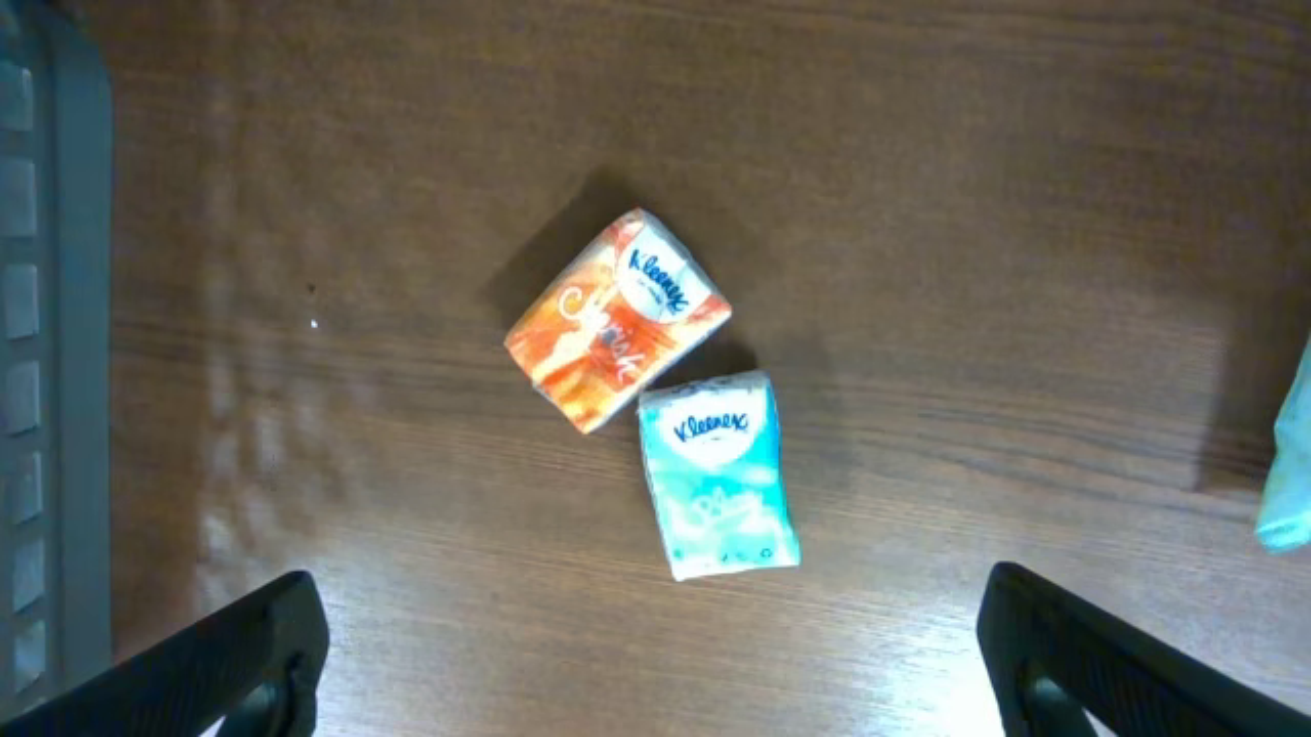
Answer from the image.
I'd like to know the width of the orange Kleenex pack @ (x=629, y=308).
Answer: 53 mm
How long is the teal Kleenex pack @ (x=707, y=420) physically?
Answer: 76 mm
